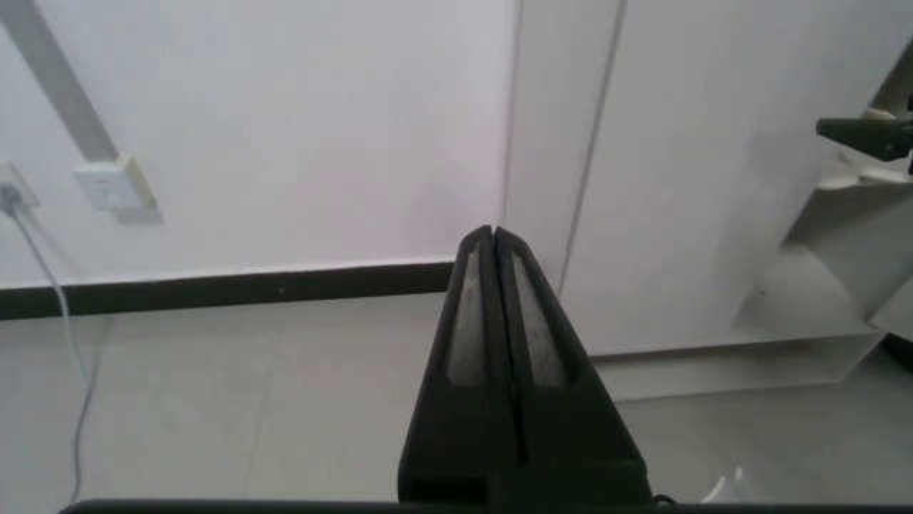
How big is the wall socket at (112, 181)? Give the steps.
Real span: about 6.4 cm
Endpoints: (110, 162), (117, 209)
Span in pixels = sqrt((117 - 110)^2 + (209 - 162)^2) = 48 px
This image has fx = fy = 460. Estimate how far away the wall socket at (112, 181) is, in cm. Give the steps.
Distance from the camera = focal length * real span / span in pixels = 460 * 6.4 / 48 = 61.3 cm
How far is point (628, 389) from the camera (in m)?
0.696
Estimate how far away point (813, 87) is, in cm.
37.6
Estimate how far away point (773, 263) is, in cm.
69.2
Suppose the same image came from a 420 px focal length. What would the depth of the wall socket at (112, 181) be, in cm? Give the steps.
Distance from the camera = focal length * real span / span in pixels = 420 * 6.4 / 48 = 56.0 cm
